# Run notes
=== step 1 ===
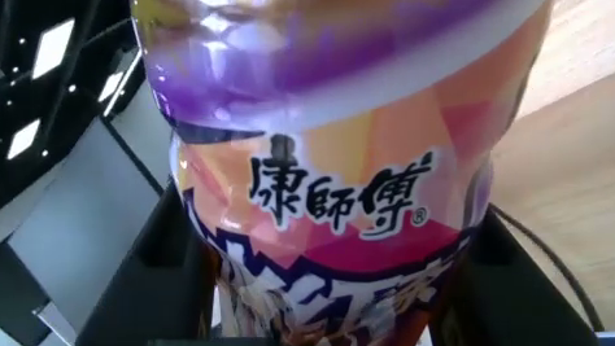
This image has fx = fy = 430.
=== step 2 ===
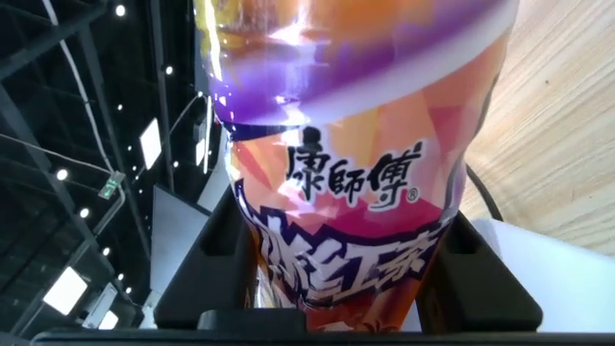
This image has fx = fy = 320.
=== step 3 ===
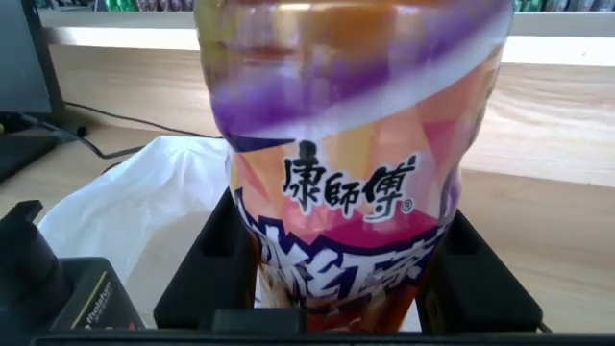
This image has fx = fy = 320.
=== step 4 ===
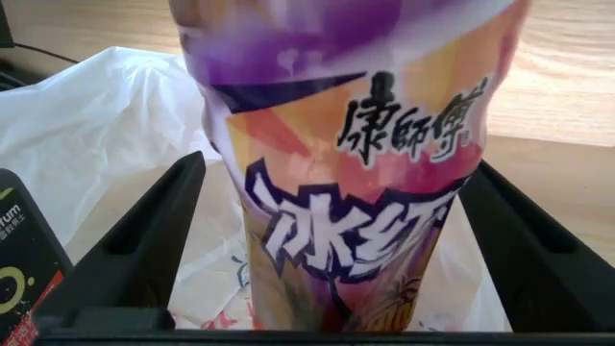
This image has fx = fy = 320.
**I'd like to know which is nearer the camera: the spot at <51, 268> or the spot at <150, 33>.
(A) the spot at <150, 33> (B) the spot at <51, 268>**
B

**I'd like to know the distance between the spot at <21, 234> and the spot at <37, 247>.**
0.9cm.

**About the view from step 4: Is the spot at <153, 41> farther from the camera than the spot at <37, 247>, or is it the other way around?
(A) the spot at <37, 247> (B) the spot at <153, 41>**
B

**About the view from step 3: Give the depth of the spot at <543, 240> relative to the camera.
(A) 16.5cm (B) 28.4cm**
B

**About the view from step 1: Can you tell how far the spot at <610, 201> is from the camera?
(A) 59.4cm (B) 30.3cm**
B

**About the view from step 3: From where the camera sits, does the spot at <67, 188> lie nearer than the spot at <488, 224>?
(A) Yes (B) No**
B

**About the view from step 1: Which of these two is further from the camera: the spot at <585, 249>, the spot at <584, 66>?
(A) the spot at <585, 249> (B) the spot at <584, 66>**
B

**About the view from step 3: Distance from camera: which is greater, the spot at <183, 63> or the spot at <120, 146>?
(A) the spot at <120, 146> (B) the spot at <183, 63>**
A

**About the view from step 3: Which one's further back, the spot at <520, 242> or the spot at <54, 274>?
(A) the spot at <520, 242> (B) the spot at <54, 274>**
A

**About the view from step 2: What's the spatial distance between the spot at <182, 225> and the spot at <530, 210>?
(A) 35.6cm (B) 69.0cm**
B

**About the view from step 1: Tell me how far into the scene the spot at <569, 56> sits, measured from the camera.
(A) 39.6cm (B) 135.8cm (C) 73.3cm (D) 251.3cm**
A

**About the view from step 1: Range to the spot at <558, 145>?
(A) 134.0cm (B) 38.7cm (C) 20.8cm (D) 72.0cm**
B

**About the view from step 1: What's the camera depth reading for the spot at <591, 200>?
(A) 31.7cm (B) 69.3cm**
A

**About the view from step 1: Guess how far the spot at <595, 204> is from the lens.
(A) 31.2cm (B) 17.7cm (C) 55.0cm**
A

